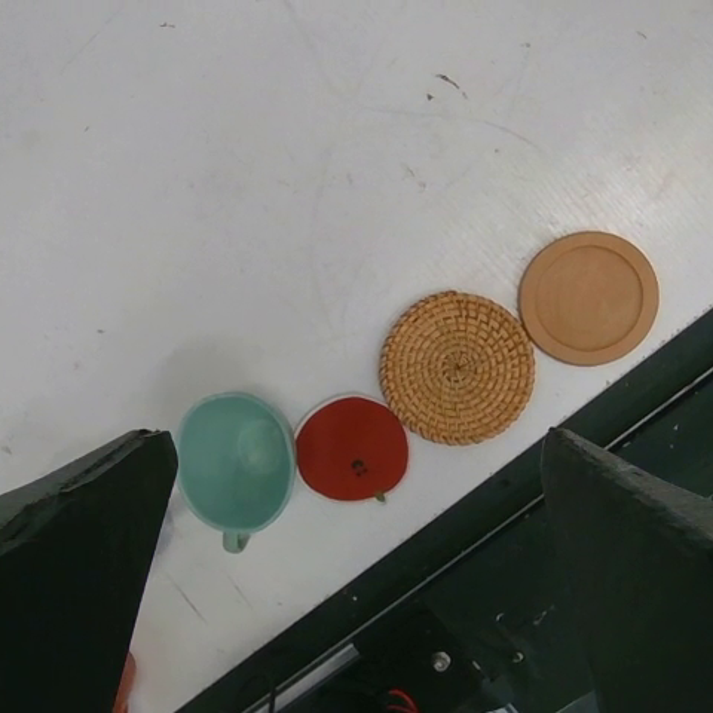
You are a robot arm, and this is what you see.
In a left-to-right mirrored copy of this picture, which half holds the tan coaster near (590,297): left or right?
Left
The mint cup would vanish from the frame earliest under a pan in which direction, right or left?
Right
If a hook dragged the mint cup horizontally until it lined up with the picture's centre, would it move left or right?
Right
